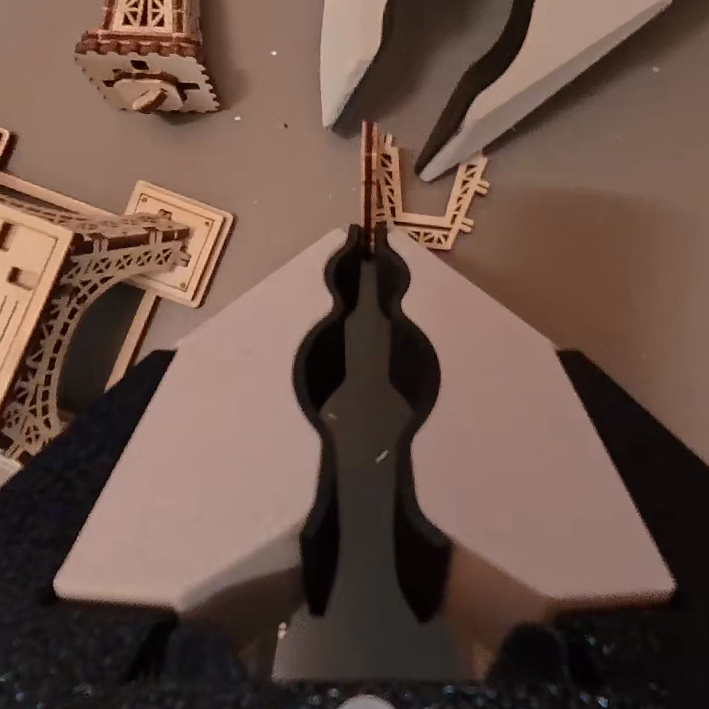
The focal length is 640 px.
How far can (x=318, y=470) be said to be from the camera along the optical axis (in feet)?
0.26

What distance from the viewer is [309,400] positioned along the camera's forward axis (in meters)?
0.10

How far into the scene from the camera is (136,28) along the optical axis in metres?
0.14

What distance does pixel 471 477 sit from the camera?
7.8 centimetres

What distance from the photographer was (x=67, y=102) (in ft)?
0.52

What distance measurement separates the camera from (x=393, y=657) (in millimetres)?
161

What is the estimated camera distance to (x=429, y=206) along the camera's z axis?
0.527 ft

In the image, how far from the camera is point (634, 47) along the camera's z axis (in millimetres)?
161
